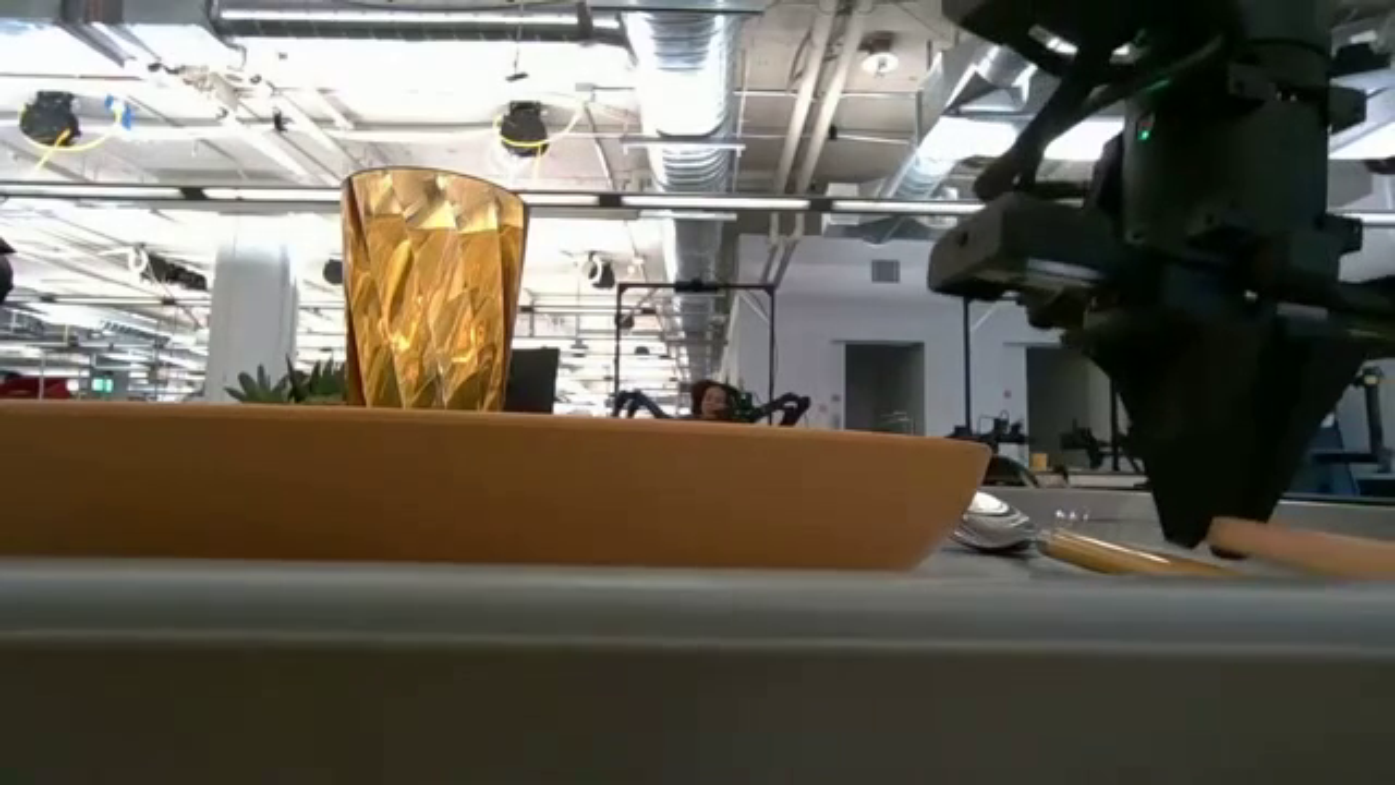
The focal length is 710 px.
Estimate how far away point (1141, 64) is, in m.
0.248
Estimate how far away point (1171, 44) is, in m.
0.235
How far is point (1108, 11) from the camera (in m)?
0.216
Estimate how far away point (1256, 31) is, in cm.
22.0
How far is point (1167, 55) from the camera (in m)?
0.236
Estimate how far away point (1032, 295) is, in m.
0.301
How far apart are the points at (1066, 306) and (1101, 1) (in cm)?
12.3
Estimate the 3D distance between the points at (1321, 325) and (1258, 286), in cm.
2.1
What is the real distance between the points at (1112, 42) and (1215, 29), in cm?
3.1
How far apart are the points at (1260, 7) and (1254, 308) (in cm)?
9.3
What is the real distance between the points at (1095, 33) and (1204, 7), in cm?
3.8
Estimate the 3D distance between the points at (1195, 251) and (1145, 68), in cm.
7.8
